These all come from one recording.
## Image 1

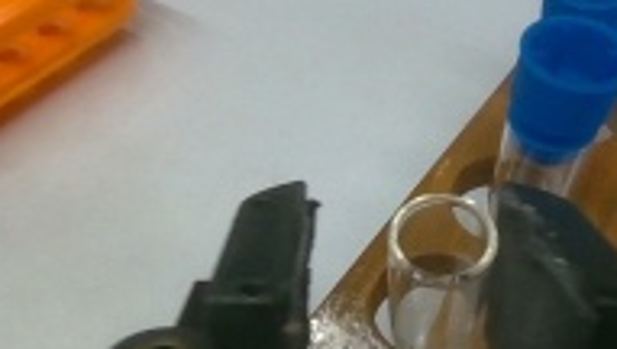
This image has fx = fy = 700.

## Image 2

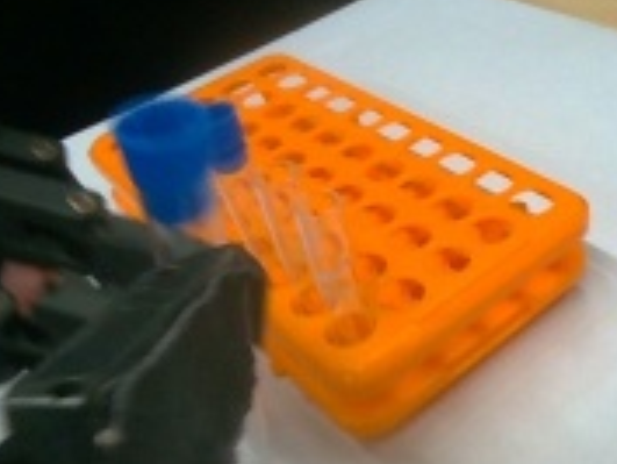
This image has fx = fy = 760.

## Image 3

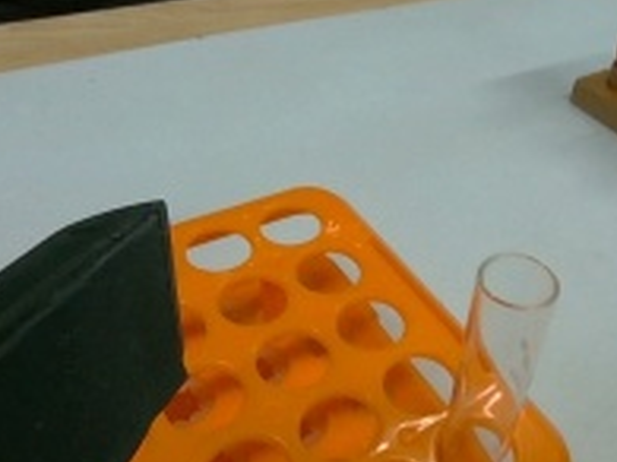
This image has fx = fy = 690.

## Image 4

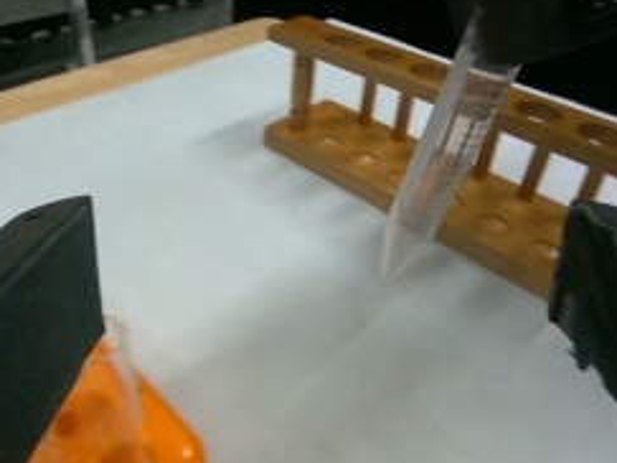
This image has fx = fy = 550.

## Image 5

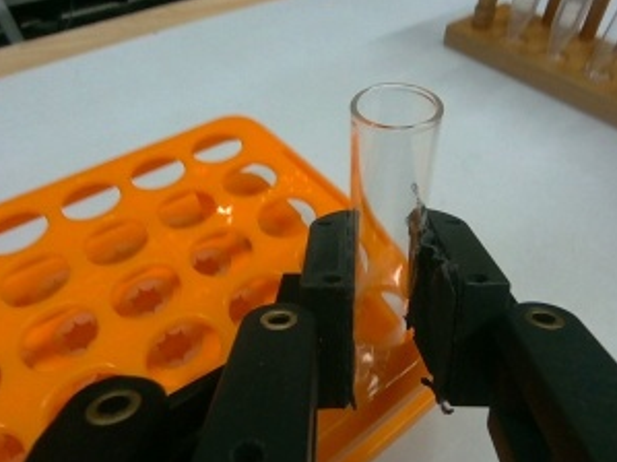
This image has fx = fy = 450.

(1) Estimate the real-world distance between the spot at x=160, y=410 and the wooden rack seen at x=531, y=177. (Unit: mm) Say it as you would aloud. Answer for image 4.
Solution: Two hundred forty-nine millimetres.
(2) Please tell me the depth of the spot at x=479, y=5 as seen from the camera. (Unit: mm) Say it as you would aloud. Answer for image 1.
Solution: Three hundred thirty-one millimetres.
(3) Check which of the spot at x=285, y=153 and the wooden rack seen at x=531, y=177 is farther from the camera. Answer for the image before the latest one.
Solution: The spot at x=285, y=153.
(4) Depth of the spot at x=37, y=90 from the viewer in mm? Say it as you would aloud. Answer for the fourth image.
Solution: Four hundred seventy millimetres.
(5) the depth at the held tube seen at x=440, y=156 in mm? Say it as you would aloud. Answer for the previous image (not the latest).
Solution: One hundred fifty-six millimetres.
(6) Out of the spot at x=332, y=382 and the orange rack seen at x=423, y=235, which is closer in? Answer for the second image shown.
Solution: The spot at x=332, y=382.
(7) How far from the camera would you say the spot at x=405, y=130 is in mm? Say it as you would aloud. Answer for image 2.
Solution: Three hundred eighty-nine millimetres.
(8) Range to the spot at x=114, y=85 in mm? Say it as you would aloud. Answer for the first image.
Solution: Three hundred ten millimetres.
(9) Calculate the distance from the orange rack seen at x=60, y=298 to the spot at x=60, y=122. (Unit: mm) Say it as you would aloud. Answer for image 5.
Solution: One hundred seventy-nine millimetres.
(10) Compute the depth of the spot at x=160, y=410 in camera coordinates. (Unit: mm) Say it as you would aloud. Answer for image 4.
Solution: One hundred seventy millimetres.
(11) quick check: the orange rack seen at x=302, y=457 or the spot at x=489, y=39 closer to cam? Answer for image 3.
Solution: The orange rack seen at x=302, y=457.
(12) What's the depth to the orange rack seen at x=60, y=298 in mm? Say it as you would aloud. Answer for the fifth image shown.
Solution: One hundred twenty-four millimetres.
